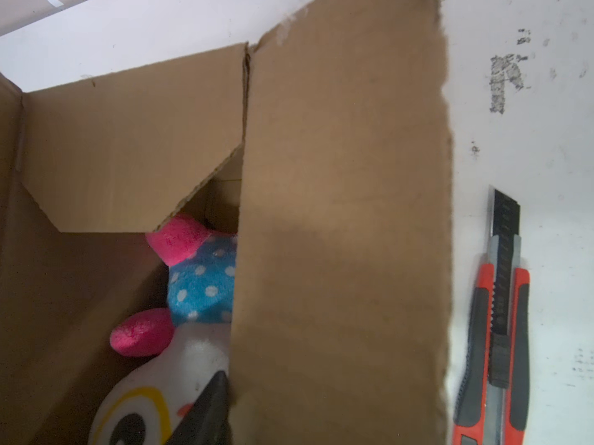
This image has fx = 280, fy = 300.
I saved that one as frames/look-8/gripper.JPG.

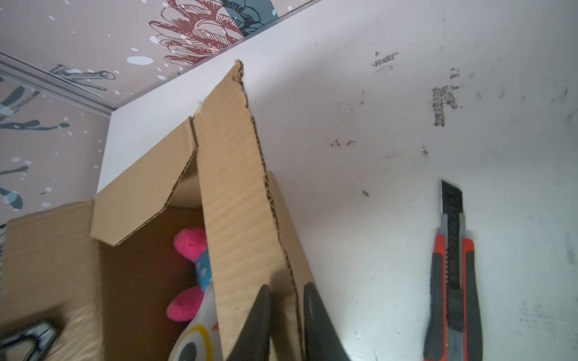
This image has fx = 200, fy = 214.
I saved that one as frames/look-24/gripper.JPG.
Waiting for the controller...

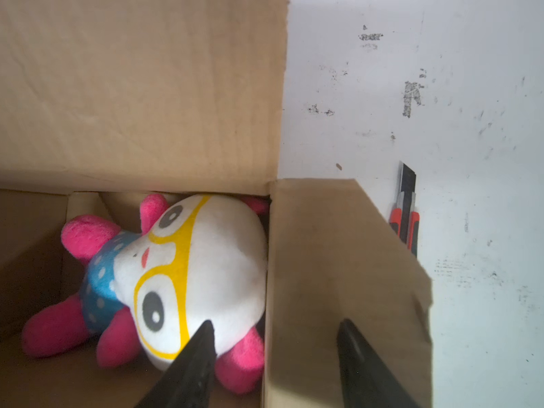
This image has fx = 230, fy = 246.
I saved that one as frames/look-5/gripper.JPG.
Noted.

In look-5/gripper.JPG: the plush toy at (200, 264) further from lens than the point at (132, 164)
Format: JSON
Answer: {"estimate": true}
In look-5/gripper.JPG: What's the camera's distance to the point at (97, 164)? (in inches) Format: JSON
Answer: {"estimate_in": 4.2}
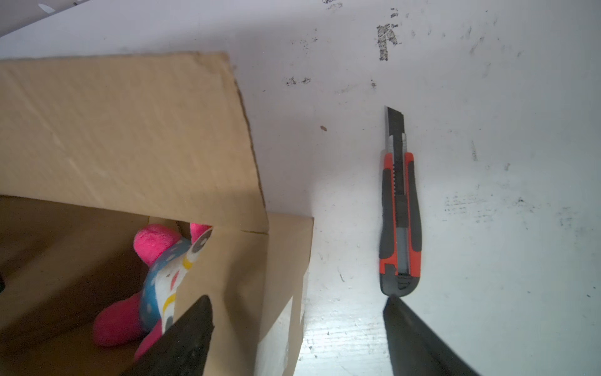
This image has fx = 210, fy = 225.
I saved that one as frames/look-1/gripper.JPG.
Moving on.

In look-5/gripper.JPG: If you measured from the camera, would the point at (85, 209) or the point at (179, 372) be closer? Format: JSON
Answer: {"estimate": "point at (179, 372)"}
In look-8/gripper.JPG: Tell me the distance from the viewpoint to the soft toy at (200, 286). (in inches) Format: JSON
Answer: {"estimate_in": 7.3}
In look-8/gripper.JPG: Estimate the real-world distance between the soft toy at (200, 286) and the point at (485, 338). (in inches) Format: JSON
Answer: {"estimate_in": 7.8}
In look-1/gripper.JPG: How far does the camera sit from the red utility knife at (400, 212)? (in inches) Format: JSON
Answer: {"estimate_in": 8.7}
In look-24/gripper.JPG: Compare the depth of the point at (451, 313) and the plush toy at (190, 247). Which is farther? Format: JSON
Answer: {"estimate": "plush toy at (190, 247)"}
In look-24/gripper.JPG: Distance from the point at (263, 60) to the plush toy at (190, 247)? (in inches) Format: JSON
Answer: {"estimate_in": 12.6}
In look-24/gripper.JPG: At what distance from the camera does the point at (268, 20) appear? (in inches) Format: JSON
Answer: {"estimate_in": 16.1}
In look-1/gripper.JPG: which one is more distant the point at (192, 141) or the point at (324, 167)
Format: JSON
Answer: {"estimate": "point at (324, 167)"}
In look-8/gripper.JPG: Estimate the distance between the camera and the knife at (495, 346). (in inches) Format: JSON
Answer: {"estimate_in": 7.4}
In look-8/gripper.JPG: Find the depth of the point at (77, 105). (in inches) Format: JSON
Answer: {"estimate_in": 4.8}
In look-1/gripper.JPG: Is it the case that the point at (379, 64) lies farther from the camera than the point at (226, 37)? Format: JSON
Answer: {"estimate": false}
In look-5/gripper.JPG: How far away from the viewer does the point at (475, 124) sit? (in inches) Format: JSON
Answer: {"estimate_in": 11.1}
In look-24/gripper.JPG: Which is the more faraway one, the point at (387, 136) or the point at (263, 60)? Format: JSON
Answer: {"estimate": "point at (263, 60)"}
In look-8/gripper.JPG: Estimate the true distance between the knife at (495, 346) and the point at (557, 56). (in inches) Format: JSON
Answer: {"estimate_in": 8.2}
